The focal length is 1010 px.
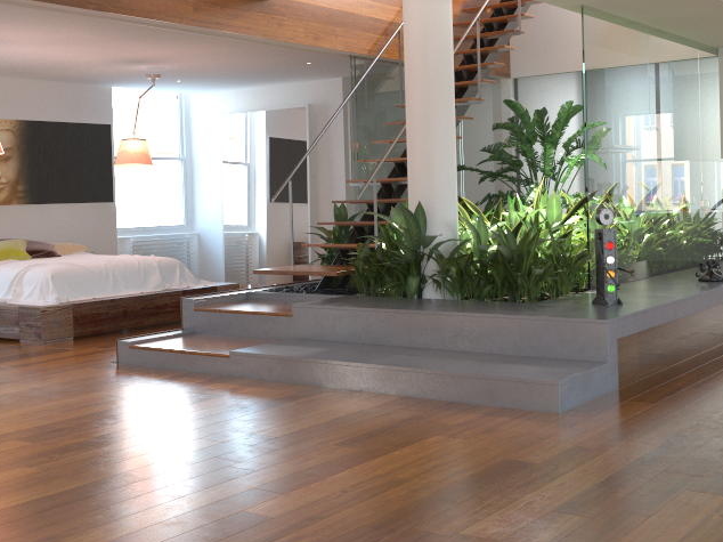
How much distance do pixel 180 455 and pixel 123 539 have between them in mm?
1013

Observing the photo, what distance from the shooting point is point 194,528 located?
10.6 ft

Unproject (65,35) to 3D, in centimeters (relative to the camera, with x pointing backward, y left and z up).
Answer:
(-759, 227, 180)

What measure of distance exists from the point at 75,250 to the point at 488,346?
17.8ft

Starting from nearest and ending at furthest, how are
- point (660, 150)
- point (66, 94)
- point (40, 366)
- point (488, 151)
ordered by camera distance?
1. point (40, 366)
2. point (660, 150)
3. point (488, 151)
4. point (66, 94)

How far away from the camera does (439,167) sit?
6.55 meters

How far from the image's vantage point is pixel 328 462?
4.01 meters

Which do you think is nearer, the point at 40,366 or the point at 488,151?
the point at 40,366

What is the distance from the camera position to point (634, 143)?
24.4ft

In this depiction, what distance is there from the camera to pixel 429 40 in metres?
6.49

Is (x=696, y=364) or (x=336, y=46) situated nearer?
(x=696, y=364)

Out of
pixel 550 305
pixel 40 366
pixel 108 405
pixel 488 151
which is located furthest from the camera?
pixel 488 151

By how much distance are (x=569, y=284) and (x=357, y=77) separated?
10.2 ft

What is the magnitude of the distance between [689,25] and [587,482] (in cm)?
510

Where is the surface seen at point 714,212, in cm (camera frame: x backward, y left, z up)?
(-898, -309, 51)

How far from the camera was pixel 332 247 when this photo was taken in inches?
303

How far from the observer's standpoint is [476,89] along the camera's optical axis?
9.01m

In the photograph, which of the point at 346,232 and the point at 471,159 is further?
the point at 471,159

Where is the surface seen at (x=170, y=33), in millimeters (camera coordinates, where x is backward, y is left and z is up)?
(-7665, 1473, 1828)

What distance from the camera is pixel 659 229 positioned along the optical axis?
786cm

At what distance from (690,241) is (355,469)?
5.40 m

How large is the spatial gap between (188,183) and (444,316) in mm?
7037

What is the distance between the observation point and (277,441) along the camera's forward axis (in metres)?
4.39
